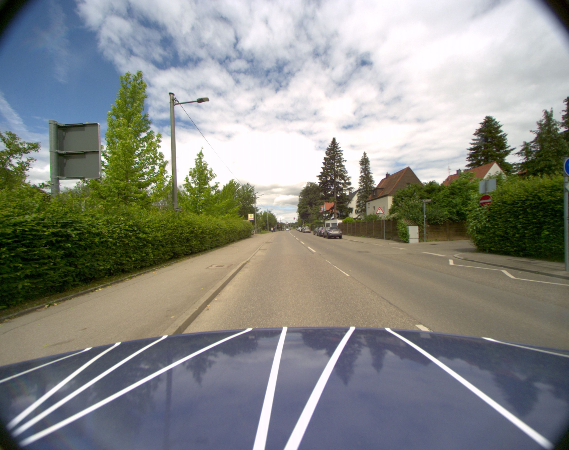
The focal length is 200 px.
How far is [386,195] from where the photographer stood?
3571 cm

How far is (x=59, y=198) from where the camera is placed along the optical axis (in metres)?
4.80

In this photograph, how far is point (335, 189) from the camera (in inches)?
2170

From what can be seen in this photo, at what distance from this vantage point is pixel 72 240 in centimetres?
444

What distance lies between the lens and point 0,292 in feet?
11.5

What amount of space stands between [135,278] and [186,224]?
4.20 m

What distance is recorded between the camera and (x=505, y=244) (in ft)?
28.6

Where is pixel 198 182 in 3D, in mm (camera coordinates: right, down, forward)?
(-7705, -4022, 17792)

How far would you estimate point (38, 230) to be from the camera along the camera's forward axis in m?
3.96

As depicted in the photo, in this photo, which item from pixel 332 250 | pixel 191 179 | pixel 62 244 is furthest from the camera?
pixel 191 179

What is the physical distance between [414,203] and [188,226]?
57.9 ft

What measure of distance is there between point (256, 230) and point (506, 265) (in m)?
40.4

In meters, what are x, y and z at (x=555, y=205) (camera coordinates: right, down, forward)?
(9.44, -0.77, 7.00)

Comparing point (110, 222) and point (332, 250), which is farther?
point (332, 250)

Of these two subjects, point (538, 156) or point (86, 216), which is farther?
point (538, 156)

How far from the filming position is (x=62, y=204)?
4802mm

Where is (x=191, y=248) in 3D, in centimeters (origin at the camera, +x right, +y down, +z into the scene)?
(-489, 108, 1033)

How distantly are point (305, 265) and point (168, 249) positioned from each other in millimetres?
5896

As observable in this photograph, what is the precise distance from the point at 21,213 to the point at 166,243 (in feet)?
14.7

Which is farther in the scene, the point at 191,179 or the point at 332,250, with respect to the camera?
the point at 191,179

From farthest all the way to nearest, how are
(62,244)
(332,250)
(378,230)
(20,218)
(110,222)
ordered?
(378,230), (332,250), (110,222), (62,244), (20,218)

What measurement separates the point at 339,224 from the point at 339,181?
22.4m

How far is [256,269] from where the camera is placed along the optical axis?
8001 millimetres
